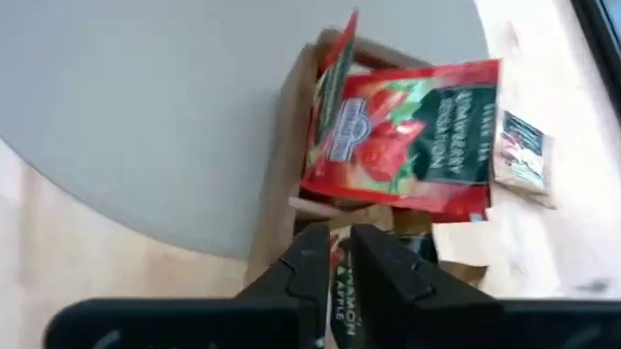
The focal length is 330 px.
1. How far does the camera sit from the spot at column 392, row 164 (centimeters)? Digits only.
13
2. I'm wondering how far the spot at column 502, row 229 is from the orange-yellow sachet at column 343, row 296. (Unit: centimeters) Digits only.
18
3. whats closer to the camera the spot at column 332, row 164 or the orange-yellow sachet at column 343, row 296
orange-yellow sachet at column 343, row 296
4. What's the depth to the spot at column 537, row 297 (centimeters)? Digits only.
24
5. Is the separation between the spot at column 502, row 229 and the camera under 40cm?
yes
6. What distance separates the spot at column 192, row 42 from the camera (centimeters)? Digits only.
20
